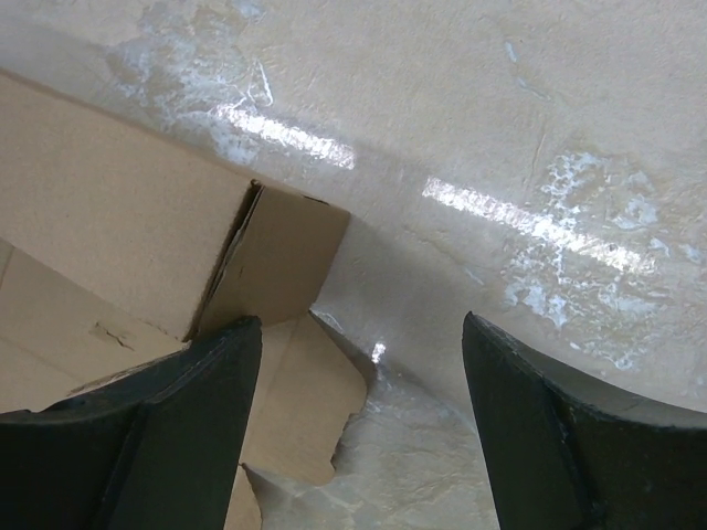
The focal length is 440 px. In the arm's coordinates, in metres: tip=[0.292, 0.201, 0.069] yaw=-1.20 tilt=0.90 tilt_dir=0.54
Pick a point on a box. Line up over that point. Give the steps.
Box: pixel (140, 242)
Where the gripper would land: (385, 310)
Offset right in the image ≈ -0.054 m
Offset up in the image ≈ 0.026 m
Image right, in the arm's axes = (cos(yaw), sin(yaw)) = (cos(-1.20), sin(-1.20)) = (0.362, -0.932)
Image up, in the arm's axes = (-sin(yaw), cos(yaw)) = (0.932, 0.362)
Move = offset right × image right + offset up × image up = -0.054 × (0.362, -0.932) + 0.026 × (0.932, 0.362) = (0.005, 0.060) m
Goal = tip + move = (0.292, 0.201) + (0.005, 0.060) = (0.297, 0.261) m
Length of the move = √(0.005² + 0.060²) = 0.060 m
Lined up already (within 0.02 m)? 0.060 ≥ 0.02, so no
